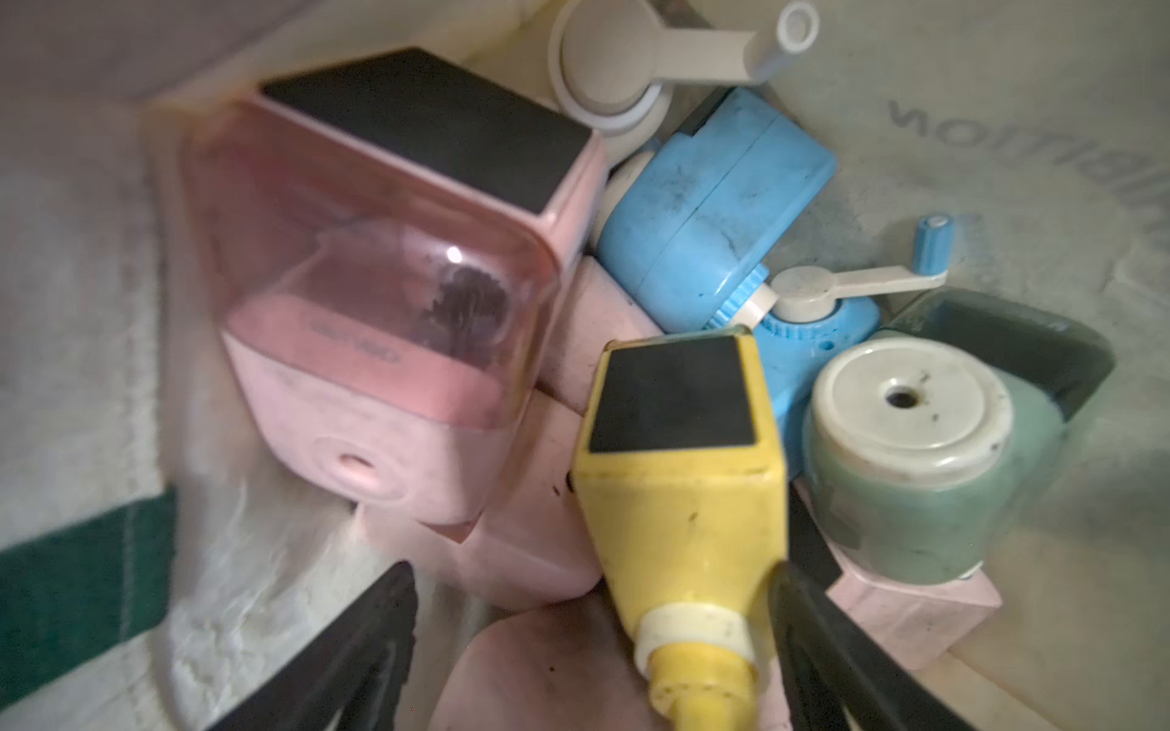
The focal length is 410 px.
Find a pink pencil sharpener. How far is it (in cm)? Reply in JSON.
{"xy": [392, 194], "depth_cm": 6.4}
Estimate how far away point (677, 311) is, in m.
0.162
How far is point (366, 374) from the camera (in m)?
0.072
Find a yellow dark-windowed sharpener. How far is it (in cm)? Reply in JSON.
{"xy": [680, 480], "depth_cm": 8.4}
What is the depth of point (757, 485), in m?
0.082
